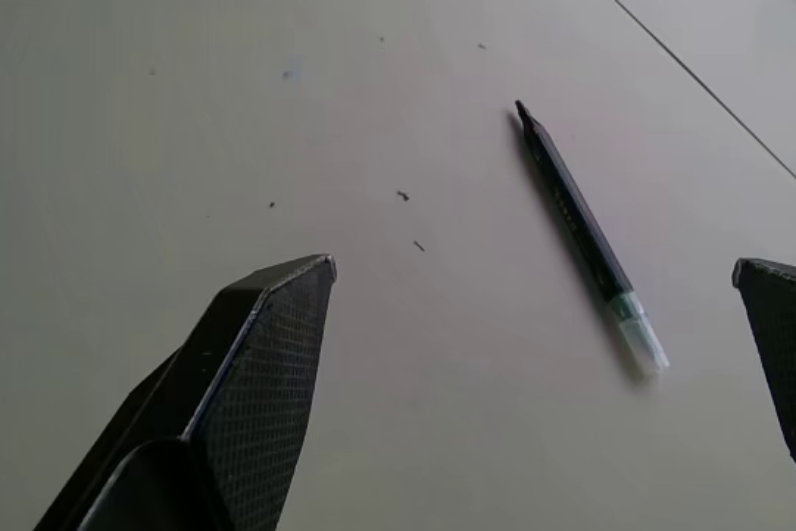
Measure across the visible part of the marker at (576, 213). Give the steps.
Real span ≈ 13.4 cm
Opposite edges: (519, 102), (658, 371)
Span in pixels = √((658 - 519)² + (371 - 102)²) = 303 px
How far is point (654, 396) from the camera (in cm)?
21.0
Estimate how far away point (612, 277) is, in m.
0.229
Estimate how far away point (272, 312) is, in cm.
7.5
